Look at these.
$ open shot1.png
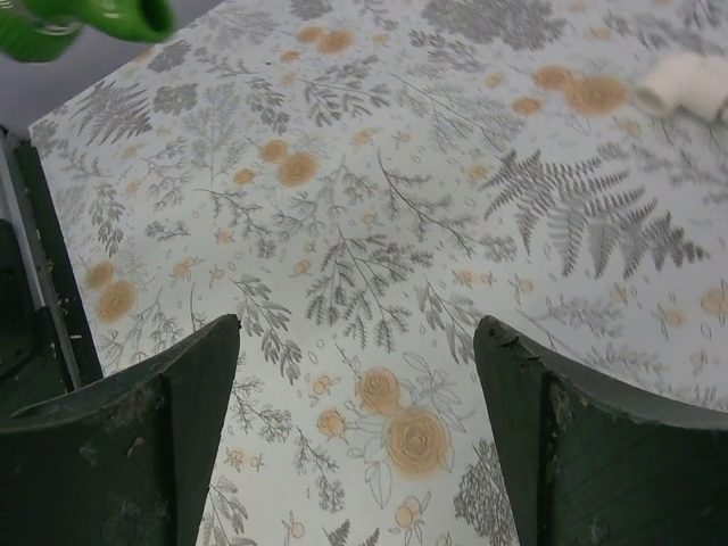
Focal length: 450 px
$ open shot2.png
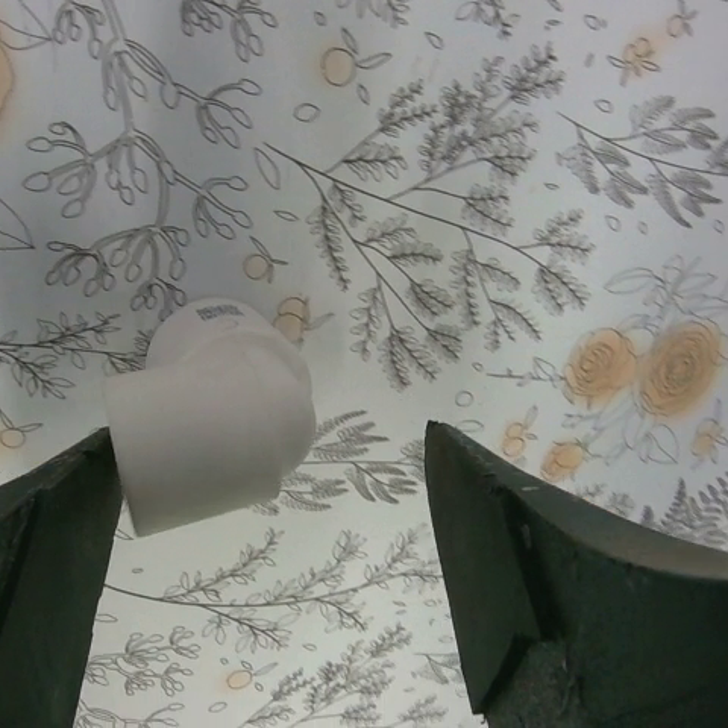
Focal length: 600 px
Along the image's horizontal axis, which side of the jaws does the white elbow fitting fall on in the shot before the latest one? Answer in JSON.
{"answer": "right"}

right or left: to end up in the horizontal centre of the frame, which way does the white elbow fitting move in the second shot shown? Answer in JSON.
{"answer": "right"}

